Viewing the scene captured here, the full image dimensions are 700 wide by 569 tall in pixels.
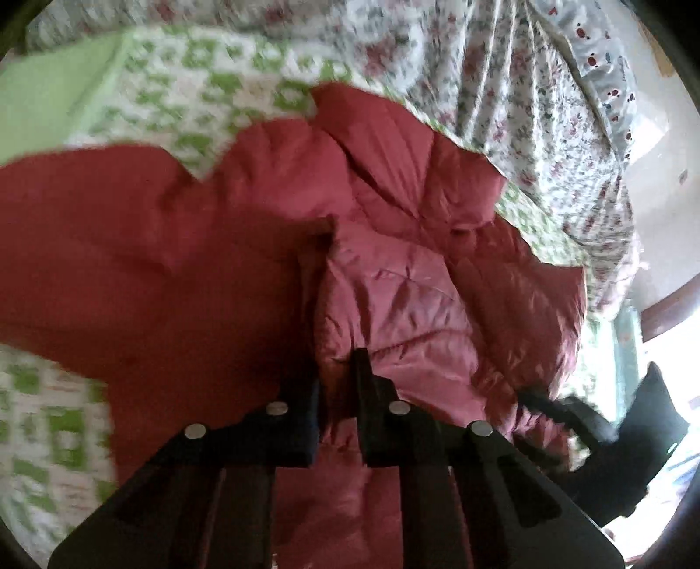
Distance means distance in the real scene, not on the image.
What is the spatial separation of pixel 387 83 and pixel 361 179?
0.18 m

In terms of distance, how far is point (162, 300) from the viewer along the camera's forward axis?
0.385ft

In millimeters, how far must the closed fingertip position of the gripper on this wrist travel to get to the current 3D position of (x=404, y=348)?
34

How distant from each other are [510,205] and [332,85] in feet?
1.21

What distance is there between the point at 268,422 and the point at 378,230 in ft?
0.59

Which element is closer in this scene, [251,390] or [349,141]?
[251,390]

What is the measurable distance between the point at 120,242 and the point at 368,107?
8.99 inches

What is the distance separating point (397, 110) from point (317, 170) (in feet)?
0.43

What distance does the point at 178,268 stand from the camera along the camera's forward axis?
12.3 cm

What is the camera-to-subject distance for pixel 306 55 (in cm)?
22.6

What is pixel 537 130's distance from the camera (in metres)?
0.31

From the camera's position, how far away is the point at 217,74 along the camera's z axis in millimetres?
209

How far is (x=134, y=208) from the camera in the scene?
117 mm

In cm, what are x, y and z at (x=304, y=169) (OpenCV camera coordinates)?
(-2.3, -8.1, 17.4)

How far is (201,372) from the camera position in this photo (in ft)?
0.39

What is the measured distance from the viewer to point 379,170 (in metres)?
0.22

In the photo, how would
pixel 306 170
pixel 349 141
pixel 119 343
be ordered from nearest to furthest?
1. pixel 119 343
2. pixel 306 170
3. pixel 349 141

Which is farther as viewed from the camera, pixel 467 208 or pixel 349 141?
pixel 467 208

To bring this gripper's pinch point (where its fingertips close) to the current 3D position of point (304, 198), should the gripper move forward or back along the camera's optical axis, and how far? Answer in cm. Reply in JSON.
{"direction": "forward", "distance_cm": 3.8}

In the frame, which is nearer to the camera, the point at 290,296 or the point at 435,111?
the point at 290,296

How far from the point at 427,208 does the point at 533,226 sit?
34.3 cm

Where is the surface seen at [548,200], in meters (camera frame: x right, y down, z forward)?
(0.479, -0.196, 0.451)

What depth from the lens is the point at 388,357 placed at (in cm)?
12.6

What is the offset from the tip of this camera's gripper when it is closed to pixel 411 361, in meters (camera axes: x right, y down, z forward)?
(0.039, 0.004, 0.001)

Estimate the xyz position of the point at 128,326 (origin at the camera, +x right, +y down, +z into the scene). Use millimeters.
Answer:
(-107, 21, 108)

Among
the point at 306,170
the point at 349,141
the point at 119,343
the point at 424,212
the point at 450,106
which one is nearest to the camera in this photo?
the point at 119,343

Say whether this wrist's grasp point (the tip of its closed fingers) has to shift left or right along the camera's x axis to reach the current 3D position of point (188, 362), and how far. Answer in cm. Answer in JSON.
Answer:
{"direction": "left", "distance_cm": 7.5}
